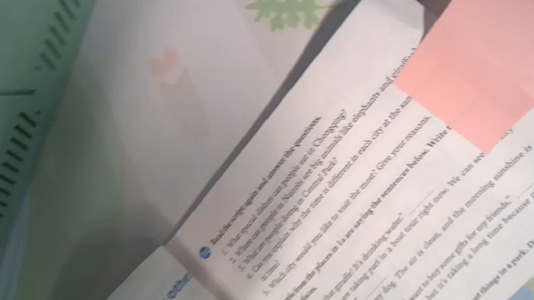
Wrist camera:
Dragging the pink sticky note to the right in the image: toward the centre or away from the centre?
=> away from the centre
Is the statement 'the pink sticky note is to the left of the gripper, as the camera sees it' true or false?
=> false
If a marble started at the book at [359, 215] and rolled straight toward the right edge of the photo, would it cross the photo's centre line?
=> no
